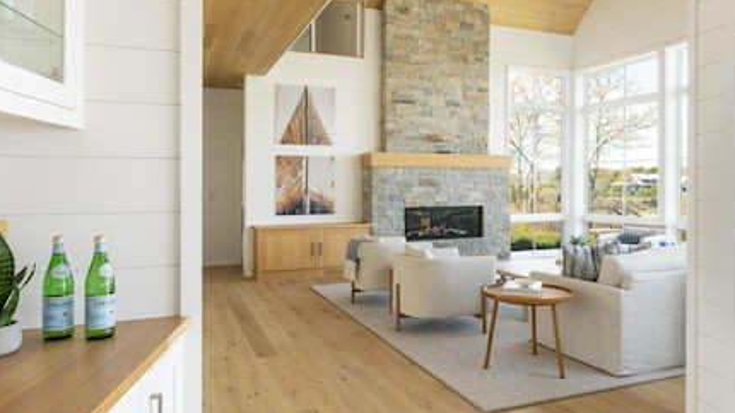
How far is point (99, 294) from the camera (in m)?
1.395
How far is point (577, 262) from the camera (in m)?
3.883
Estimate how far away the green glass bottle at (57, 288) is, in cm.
137.4
